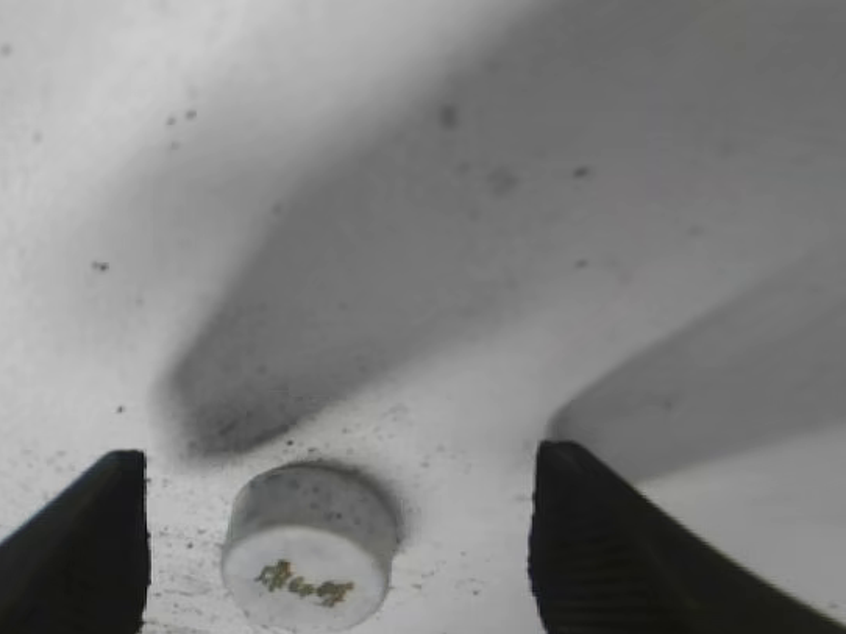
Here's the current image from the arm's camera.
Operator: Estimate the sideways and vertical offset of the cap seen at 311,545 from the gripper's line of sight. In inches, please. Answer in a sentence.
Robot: The lateral and vertical move bringing the gripper in line with the cap seen at 311,545 is 0.2 in to the left and 0.3 in down.
